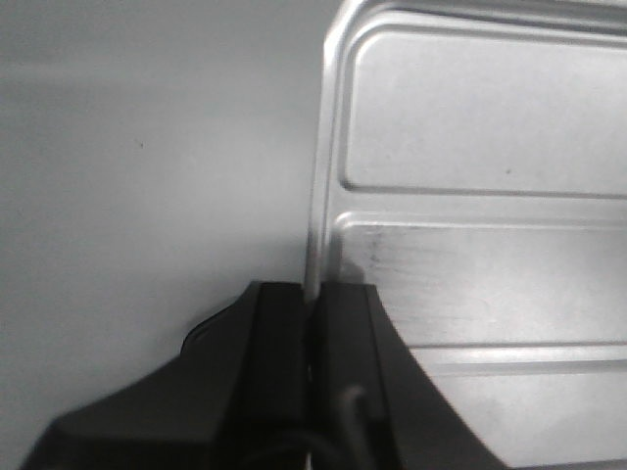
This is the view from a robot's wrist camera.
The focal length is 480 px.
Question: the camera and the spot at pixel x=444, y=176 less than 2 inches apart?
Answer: No.

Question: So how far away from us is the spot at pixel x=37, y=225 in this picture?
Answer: Its depth is about 970 millimeters.

